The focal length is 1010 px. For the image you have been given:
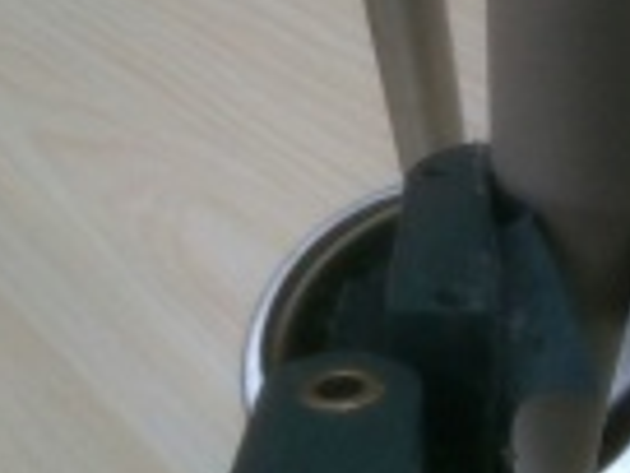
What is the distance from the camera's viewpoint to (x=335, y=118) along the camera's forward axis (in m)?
0.413

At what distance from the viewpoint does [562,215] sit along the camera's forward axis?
90mm

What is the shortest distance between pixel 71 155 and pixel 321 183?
0.107 metres

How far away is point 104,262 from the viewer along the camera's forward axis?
1.268ft

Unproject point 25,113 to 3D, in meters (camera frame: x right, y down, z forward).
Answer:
(-0.120, -0.053, 0.449)

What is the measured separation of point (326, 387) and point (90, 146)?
37.0 cm

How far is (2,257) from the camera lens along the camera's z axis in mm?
397

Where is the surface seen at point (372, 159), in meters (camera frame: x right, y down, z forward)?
(0.024, -0.030, 0.395)

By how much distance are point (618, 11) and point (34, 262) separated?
0.344 meters

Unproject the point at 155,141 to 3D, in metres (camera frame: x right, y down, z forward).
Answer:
(-0.063, -0.039, 0.424)

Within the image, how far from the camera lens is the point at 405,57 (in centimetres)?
21.0

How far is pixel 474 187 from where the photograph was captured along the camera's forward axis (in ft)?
0.307

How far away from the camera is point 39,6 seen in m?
0.499

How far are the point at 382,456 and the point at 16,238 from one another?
356mm

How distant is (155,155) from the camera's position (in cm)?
41.8

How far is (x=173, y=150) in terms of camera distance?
0.418m
